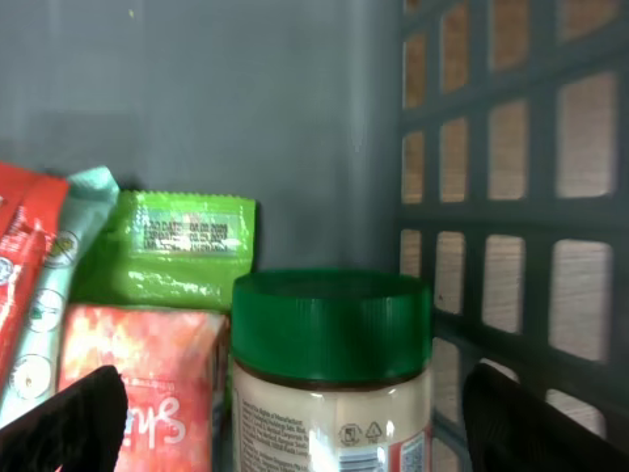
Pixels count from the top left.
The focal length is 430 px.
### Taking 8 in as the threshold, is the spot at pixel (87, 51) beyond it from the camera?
nope

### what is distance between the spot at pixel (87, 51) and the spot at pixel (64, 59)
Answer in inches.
0.3 in

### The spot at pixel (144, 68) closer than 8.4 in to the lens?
yep

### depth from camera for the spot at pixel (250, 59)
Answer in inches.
6.5 in

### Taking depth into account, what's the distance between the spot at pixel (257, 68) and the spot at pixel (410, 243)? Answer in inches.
3.5 in

